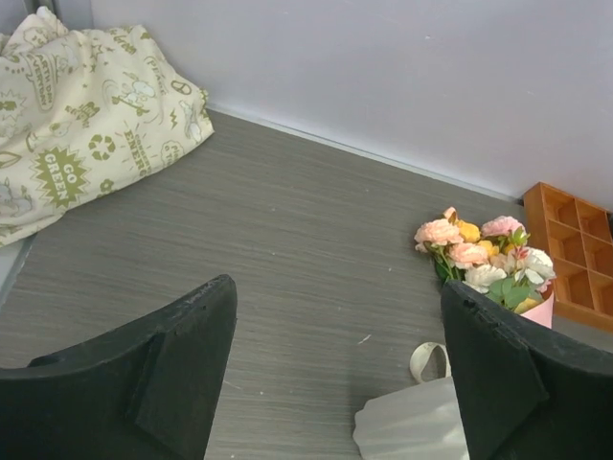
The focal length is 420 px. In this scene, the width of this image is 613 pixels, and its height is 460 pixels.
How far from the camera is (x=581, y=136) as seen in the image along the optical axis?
0.68 m

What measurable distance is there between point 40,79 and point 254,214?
294 mm

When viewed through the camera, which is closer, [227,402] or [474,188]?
[227,402]

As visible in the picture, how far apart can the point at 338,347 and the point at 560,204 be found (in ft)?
1.93

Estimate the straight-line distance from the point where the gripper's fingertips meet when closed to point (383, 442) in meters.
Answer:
0.37

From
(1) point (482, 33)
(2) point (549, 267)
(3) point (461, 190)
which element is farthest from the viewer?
(3) point (461, 190)

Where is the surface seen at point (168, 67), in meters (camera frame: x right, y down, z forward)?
(-0.197, -0.234, 0.614)

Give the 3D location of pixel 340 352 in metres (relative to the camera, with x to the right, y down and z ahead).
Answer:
(0.047, 0.164, 0.554)

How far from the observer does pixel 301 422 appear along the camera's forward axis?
0.50m

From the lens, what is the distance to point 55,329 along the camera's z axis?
47.3 cm

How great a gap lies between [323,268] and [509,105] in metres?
0.40

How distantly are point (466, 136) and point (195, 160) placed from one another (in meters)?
0.46

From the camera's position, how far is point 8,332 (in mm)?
460

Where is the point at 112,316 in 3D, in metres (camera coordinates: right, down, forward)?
(-0.222, 0.100, 0.496)

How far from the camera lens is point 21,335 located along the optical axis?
46.1cm

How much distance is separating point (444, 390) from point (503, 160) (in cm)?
50.9

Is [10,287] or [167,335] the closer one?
[167,335]

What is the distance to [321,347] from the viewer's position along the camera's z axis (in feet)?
1.80

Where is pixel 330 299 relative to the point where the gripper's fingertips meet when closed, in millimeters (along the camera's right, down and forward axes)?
(25, 80, 438)

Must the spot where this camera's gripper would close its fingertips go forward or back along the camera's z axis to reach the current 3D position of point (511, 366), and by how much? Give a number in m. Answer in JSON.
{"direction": "back", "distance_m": 0.067}

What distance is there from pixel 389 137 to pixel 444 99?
0.389 feet

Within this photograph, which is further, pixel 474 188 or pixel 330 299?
pixel 474 188

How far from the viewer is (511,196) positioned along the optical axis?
82.4cm

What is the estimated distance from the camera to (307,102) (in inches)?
26.64

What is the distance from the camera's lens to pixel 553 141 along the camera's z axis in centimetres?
69.4

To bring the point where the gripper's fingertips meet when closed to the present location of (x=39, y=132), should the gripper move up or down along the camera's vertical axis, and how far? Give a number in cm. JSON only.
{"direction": "up", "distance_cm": 13.0}

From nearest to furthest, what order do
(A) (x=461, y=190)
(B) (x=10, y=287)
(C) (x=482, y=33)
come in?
(B) (x=10, y=287) < (C) (x=482, y=33) < (A) (x=461, y=190)
